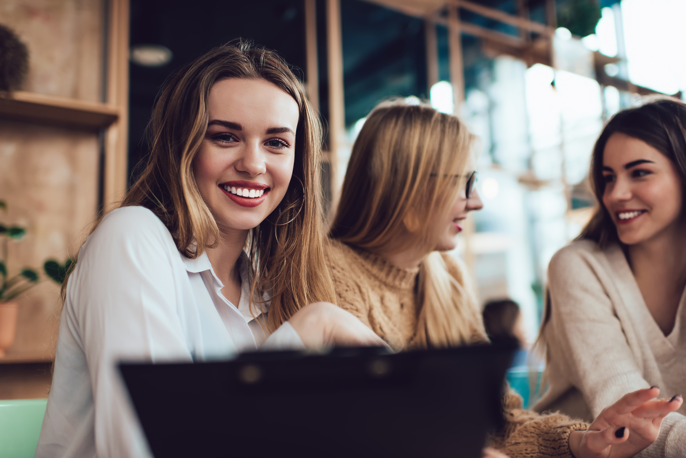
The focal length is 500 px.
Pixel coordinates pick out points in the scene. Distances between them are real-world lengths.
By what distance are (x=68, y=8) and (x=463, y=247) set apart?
3510 mm

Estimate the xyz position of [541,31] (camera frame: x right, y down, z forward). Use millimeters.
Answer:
(2101, -2085, 5336)

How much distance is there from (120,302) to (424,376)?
437mm

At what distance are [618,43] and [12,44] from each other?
5.36m

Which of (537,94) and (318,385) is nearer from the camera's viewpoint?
(318,385)

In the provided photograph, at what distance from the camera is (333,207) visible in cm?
228

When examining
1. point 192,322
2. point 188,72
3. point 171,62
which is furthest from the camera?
point 171,62

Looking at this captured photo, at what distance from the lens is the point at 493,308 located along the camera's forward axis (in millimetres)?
3283

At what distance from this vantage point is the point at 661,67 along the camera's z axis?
484 cm

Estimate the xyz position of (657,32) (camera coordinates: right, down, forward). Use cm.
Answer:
(308, -192, 494)

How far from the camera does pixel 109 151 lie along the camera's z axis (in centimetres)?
297

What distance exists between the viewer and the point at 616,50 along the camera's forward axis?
17.1 feet

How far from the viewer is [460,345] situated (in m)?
0.41

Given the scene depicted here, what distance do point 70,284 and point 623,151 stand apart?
4.90 ft

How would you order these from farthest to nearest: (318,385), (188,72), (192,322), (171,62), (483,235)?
1. (483,235)
2. (171,62)
3. (188,72)
4. (192,322)
5. (318,385)

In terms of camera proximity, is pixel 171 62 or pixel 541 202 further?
pixel 541 202

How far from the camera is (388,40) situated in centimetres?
465

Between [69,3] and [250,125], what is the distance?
9.16ft

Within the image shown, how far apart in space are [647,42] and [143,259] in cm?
576

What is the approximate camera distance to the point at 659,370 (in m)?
1.40

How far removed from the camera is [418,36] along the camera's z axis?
186 inches

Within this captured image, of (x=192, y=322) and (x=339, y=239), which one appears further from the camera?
(x=339, y=239)

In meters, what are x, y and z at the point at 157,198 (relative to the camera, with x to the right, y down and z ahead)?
(-0.36, -0.06, 0.99)
